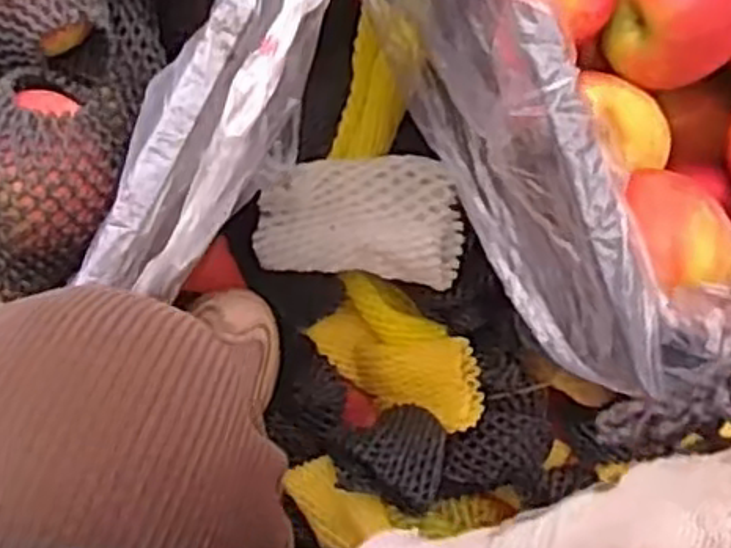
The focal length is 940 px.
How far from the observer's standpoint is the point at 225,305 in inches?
26.44

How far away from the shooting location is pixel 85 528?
0.259 m

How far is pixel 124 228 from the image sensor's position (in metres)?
0.421

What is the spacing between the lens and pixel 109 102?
0.479 metres

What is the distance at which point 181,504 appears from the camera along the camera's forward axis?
27.5 cm

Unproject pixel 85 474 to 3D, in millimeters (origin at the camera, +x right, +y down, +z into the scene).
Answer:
(-82, 58, 260)

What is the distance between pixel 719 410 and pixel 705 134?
429mm

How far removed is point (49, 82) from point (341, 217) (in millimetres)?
246

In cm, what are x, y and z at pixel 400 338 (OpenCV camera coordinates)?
(1.9, 4.6, 67.6)

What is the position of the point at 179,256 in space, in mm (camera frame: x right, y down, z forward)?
(-88, -8, 427)

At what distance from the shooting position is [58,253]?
43.4 cm

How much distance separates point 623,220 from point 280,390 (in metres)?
0.353

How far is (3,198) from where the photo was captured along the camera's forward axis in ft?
1.347

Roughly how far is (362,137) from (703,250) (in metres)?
0.247

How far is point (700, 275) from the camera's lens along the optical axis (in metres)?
0.493

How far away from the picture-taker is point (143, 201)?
1.386 ft
